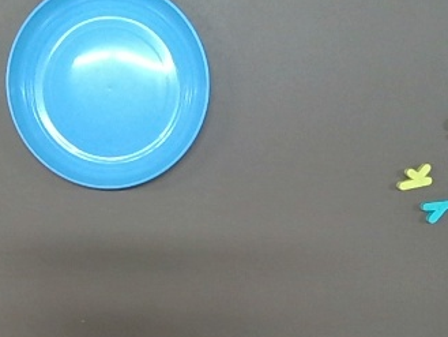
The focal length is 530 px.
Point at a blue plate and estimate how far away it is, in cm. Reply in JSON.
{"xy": [108, 72], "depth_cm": 52.5}
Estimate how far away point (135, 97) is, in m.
0.529
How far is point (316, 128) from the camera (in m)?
0.538
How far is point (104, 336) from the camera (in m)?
0.588
